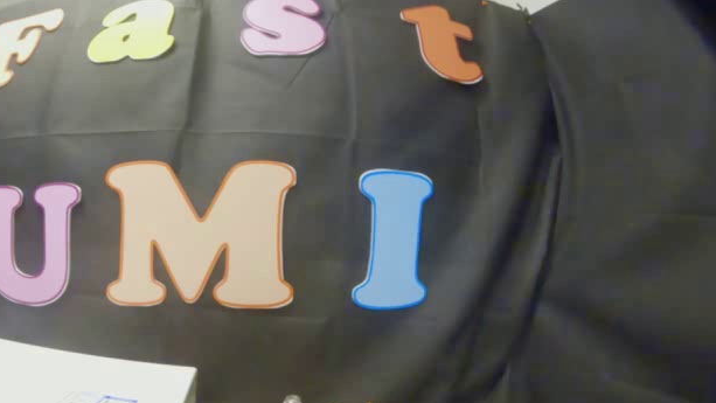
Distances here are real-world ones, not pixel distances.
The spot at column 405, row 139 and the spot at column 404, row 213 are 6.8 inches apart.
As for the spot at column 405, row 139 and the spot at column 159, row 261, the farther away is the spot at column 405, row 139.
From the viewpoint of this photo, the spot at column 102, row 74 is 25.0 inches away.
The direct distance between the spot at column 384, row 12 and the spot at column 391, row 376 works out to 36.9 inches.
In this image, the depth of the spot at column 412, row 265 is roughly 29.2 inches.
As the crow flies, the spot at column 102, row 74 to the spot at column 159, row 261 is 19.5 inches.
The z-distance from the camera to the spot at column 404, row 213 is 29.6 inches.
